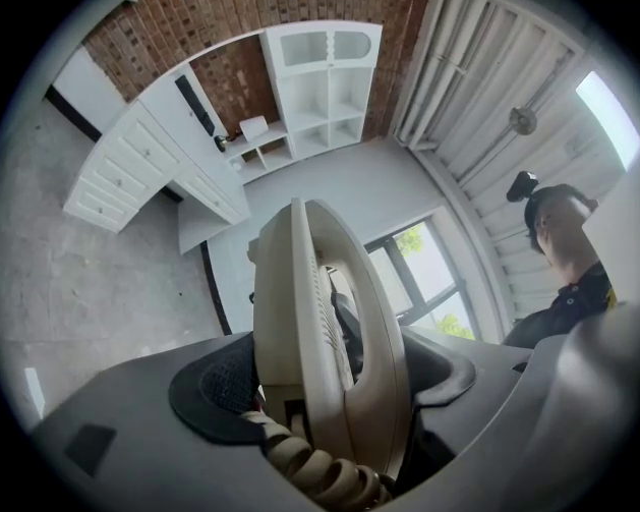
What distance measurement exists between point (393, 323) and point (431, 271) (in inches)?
77.69

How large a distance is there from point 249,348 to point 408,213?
1716 millimetres

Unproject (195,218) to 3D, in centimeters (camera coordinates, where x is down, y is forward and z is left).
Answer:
(-33.1, 115.0, 110.0)

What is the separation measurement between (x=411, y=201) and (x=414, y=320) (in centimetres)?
130.7

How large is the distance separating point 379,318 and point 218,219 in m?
1.392

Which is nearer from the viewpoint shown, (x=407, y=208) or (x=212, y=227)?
(x=212, y=227)

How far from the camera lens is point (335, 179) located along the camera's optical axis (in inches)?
60.67

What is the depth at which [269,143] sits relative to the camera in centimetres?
122.8

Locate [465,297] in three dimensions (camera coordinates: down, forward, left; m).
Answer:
(0.533, 1.470, -1.830)

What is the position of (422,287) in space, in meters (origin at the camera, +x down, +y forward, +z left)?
(0.364, 1.550, -1.171)

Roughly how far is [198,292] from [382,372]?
159.8cm

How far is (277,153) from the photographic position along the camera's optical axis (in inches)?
49.12

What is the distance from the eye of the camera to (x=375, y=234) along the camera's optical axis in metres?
1.404

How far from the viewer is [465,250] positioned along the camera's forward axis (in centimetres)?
134.2

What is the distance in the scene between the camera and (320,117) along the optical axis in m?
0.957

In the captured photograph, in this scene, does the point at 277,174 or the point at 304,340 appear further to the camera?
the point at 277,174

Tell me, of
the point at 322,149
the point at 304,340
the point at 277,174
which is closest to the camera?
the point at 304,340

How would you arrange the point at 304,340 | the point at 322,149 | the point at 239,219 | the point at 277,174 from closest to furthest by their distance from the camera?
the point at 304,340 → the point at 239,219 → the point at 322,149 → the point at 277,174

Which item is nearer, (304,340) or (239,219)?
(304,340)

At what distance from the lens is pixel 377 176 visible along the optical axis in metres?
1.525

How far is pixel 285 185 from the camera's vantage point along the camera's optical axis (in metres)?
1.559

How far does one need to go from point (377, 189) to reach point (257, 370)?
173.1cm

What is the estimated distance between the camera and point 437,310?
58.86 inches
